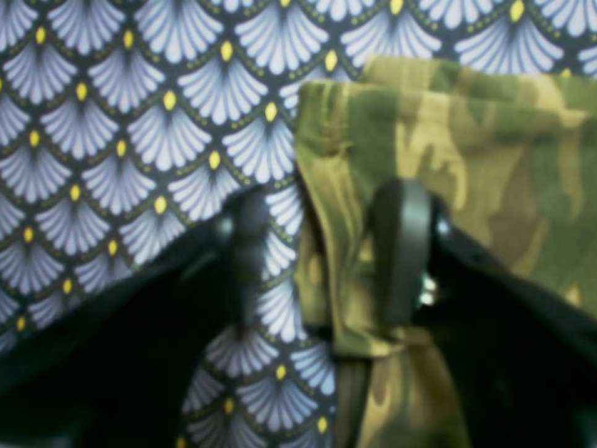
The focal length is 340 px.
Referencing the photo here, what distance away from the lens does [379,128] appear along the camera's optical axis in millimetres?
107

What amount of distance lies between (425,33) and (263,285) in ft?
0.352

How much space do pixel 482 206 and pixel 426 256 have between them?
3.6 centimetres

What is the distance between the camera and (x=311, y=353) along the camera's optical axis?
12.9cm

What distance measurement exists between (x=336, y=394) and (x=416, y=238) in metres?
0.076

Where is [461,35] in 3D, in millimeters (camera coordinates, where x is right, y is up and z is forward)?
(56, 65, 112)

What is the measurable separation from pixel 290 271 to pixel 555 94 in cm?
10.8

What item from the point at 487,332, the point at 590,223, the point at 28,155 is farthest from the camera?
the point at 28,155

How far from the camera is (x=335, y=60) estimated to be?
0.391ft

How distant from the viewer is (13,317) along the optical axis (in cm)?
15.1

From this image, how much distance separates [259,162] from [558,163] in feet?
0.330

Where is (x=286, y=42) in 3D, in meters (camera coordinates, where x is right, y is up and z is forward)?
(-0.004, 0.064, 0.120)

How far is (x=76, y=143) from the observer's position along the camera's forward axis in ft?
0.452

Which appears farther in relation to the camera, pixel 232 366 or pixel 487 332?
pixel 232 366

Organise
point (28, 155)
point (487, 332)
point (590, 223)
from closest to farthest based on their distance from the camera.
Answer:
point (487, 332)
point (590, 223)
point (28, 155)

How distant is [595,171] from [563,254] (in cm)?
2.8

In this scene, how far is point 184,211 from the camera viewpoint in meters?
0.133

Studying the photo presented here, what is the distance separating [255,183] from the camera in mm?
127

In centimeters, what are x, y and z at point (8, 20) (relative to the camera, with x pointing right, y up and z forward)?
(-11.2, 7.9, 13.9)

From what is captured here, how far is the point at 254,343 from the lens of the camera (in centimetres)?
13.3

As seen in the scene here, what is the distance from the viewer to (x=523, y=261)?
0.106m

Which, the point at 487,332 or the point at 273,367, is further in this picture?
the point at 273,367
